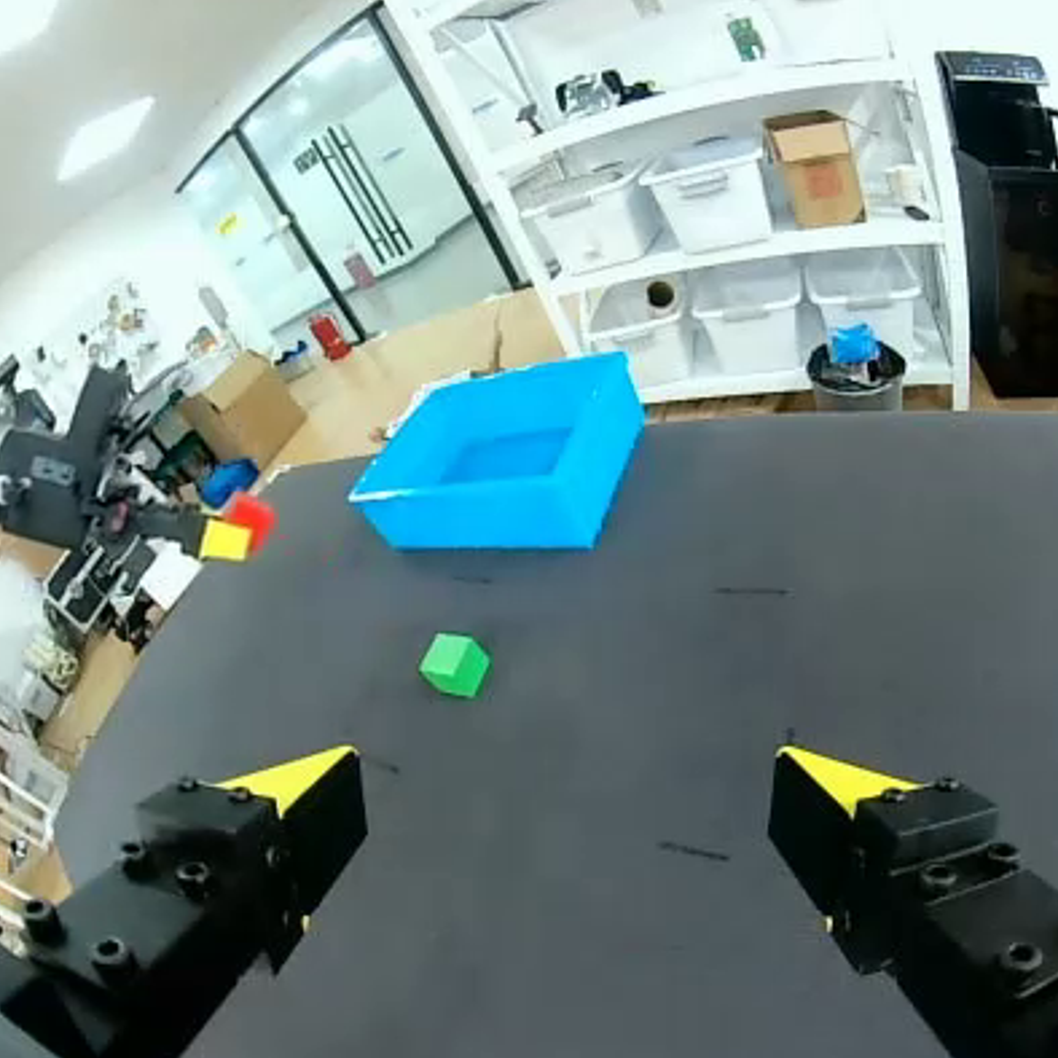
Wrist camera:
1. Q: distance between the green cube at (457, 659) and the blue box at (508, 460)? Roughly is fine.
Approximately 247 mm
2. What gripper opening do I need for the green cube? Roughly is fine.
Approximately 43 mm
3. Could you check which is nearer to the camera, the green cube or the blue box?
The green cube
